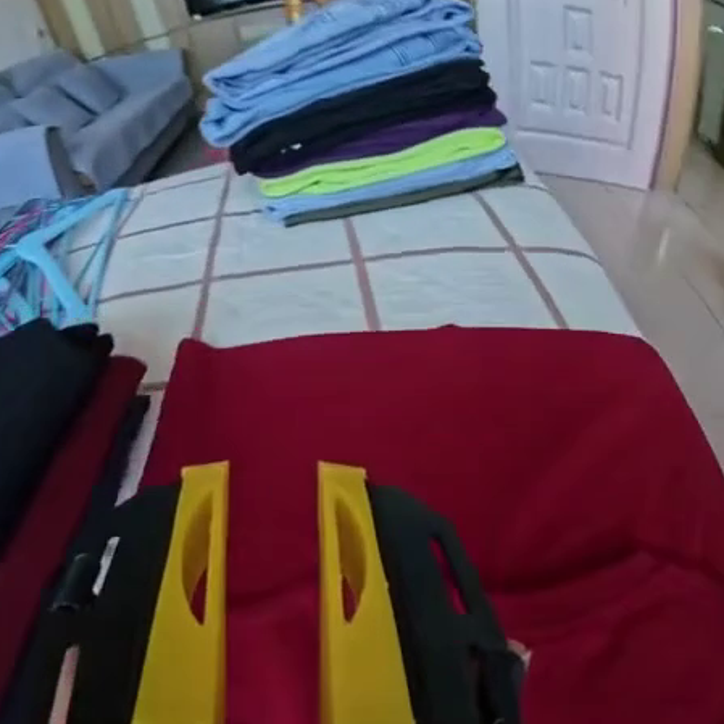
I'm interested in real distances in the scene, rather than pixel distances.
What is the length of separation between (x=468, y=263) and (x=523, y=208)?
177 millimetres

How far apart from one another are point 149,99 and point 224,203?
2.318 meters

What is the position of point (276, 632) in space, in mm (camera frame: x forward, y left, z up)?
(247, 49, -169)

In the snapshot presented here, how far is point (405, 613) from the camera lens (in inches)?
2.97

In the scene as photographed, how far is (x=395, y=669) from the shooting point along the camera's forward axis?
0.064 meters

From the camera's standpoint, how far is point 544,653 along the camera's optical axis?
23.3 cm

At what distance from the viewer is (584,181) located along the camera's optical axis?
7.082ft

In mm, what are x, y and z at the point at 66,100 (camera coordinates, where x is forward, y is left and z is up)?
(2196, 1626, 1724)

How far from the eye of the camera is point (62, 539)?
0.242 metres

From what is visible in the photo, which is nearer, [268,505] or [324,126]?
[268,505]

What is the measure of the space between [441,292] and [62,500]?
0.414 meters

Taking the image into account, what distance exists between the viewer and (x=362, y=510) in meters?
0.101

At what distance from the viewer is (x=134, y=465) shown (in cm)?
35.7

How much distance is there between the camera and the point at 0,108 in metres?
1.755

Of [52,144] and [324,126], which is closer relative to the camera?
[324,126]

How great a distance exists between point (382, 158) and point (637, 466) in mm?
487

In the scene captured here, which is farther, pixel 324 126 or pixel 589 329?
pixel 324 126

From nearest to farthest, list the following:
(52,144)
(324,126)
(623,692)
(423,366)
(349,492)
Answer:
(349,492)
(623,692)
(423,366)
(324,126)
(52,144)

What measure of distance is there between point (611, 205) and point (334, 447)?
220.9 cm

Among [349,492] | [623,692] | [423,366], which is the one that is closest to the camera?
[349,492]

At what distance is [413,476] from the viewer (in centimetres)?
33.1

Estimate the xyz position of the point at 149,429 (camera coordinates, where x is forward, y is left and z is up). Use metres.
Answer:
(0.387, 0.197, -0.058)

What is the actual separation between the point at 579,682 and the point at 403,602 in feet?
0.782
